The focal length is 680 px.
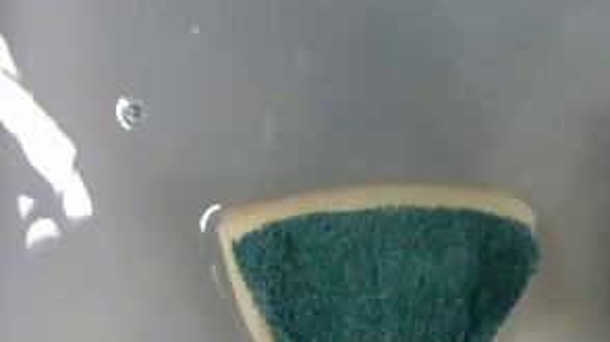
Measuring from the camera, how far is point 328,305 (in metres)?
0.103

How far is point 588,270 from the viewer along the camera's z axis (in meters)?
0.133

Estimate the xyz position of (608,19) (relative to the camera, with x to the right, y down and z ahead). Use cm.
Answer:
(6.1, -3.1, 13.3)

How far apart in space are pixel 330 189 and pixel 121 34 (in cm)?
4.8

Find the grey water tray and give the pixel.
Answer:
[357,36]

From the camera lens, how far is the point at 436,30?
5.25 inches

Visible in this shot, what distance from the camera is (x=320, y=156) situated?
0.134m

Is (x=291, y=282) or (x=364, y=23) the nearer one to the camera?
(x=291, y=282)

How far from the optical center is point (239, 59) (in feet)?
0.440

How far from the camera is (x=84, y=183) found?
5.30 inches

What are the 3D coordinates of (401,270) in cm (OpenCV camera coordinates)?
(1.5, 1.5, 10.1)

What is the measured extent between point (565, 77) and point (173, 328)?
0.305 feet

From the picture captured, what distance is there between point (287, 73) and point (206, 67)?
0.050 feet

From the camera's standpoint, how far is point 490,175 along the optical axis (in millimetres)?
133

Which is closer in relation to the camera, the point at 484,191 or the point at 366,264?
the point at 366,264

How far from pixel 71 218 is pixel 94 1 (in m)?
0.041

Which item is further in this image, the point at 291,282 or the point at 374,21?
the point at 374,21

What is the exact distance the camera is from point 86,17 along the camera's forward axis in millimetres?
134
